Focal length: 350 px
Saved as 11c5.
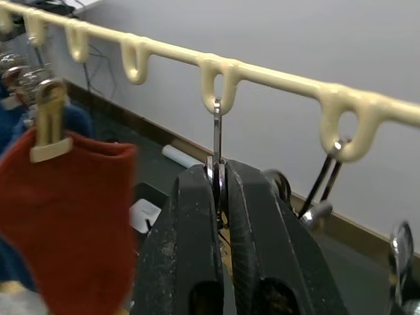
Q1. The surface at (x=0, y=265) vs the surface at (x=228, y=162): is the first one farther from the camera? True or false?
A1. true

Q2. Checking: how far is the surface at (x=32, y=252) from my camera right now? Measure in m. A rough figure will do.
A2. 0.21

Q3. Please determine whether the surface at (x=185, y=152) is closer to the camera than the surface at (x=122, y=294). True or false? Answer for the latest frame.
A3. false

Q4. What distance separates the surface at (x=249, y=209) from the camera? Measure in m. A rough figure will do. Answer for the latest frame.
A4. 0.08

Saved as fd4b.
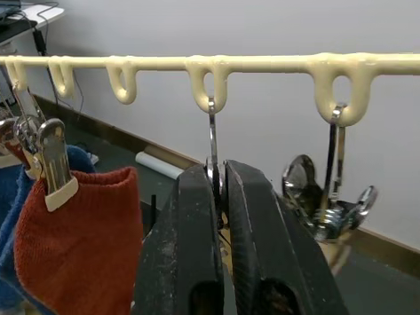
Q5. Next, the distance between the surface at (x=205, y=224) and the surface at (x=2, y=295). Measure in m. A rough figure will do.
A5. 0.29

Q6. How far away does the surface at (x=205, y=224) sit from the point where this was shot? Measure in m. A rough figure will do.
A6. 0.07

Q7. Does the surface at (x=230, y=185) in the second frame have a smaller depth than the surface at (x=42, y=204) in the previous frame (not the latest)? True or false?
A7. true

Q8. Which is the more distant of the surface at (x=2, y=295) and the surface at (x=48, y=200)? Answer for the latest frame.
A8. surface at (x=2, y=295)

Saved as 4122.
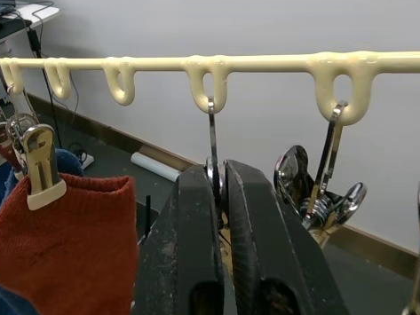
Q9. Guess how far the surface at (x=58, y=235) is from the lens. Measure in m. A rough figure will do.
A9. 0.20

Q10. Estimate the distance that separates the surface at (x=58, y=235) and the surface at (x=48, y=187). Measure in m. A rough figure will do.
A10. 0.04

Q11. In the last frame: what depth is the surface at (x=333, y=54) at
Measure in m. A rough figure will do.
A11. 0.08

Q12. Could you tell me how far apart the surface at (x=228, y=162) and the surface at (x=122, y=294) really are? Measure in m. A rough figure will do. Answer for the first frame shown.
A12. 0.23

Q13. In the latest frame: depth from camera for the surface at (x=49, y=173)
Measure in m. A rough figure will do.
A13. 0.17

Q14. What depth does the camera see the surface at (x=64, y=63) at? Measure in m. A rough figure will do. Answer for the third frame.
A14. 0.13

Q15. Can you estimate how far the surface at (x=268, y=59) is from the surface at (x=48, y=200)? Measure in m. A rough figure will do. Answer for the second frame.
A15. 0.14

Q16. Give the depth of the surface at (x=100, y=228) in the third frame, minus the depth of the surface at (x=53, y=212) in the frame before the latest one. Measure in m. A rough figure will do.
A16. 0.04

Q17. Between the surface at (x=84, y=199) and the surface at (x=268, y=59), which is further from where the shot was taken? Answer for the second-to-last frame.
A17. surface at (x=84, y=199)

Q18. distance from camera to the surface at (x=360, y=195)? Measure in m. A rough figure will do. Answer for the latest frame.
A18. 0.13

